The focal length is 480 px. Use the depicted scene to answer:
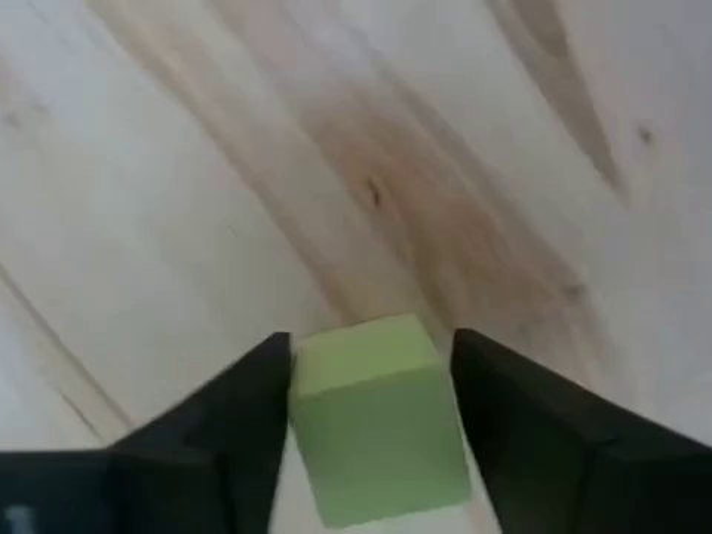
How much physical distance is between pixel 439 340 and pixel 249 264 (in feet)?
0.157

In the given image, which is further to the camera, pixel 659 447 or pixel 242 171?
pixel 242 171

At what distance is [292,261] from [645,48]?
0.286 feet

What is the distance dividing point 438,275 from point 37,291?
94 mm

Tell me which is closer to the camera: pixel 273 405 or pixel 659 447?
pixel 659 447

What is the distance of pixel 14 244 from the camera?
0.347 ft

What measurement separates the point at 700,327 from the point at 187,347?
0.398 ft

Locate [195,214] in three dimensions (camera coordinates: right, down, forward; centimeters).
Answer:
(-3.6, -1.2, 10.6)

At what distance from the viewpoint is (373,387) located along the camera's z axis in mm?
83

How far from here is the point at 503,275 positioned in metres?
0.112

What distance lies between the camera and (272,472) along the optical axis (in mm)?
86

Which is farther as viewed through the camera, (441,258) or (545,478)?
(441,258)

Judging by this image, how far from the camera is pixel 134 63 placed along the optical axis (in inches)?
3.91

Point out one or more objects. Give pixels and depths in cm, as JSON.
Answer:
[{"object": "yellow-green block", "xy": [376, 419], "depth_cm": 8.4}]

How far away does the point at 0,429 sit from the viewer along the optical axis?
0.377 ft

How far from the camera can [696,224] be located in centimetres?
11.1

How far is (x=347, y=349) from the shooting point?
9.7 cm

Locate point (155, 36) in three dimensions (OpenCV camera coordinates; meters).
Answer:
(-0.043, -0.049, 0.098)
